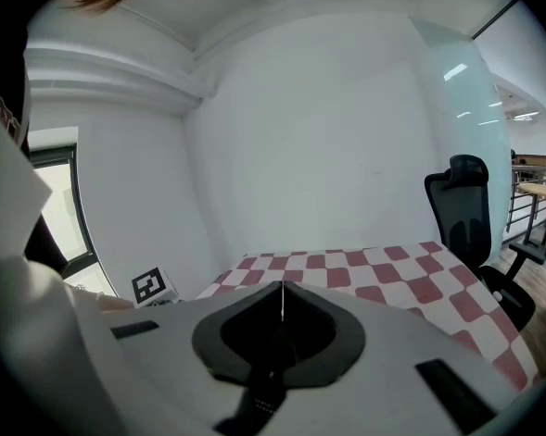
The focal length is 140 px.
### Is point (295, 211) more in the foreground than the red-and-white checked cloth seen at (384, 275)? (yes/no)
No.

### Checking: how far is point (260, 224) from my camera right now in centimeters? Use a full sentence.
The distance between the lens and point (260, 224) is 114.2 cm.

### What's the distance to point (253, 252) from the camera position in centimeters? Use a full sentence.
Relative to the camera, point (253, 252) sits at a depth of 127.6 cm.

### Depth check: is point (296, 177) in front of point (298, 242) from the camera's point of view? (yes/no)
Yes.

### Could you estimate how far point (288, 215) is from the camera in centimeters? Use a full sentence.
In camera coordinates, point (288, 215) has a depth of 103.6 cm.

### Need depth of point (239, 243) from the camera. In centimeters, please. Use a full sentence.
In camera coordinates, point (239, 243) has a depth of 129.4 cm.

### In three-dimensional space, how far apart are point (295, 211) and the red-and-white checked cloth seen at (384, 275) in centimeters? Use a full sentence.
The estimated distance from the red-and-white checked cloth seen at (384, 275) to point (295, 211) is 75.5 cm.

